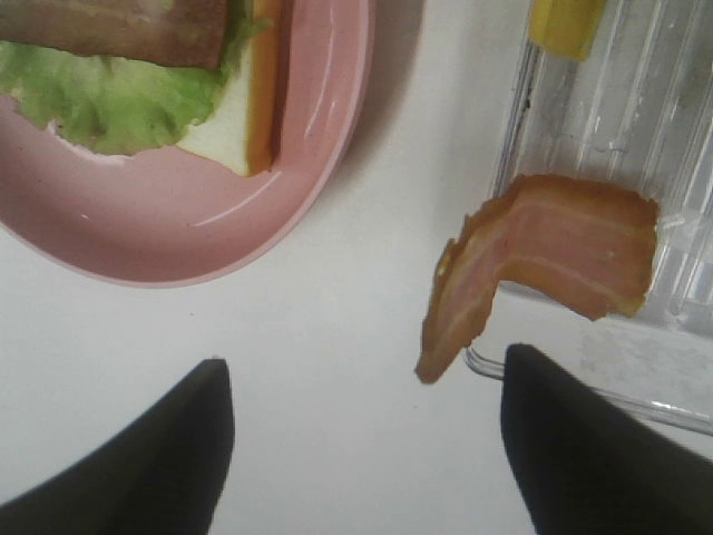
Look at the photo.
Input: Sorting the yellow cheese square @ [566, 22] and the bacon strip @ [557, 262] by pixel row counted from the top, largest first, which ends up first in the list: the bacon strip @ [557, 262] or the yellow cheese square @ [566, 22]?
A) the yellow cheese square
B) the bacon strip
Output: B
Input: To get rid of the bacon strip @ [557, 262] with a single half-width crop, which side should I cut away, left or right?
A) left
B) right
Output: B
Input: With y measured upward from the image's bottom edge, is the y of the yellow cheese square @ [566, 22] greater than the y of the bacon strip @ [557, 262]?
A) no
B) yes
Output: B
Input: If the camera turned toward the bacon strip @ [557, 262] and badly overshot, from which edge of the view would the bacon strip @ [557, 262] leave, right or left?
A) right
B) left
Output: B
Input: Should a person facing the camera turn left to look at the yellow cheese square @ [566, 22]?
A) no
B) yes
Output: B
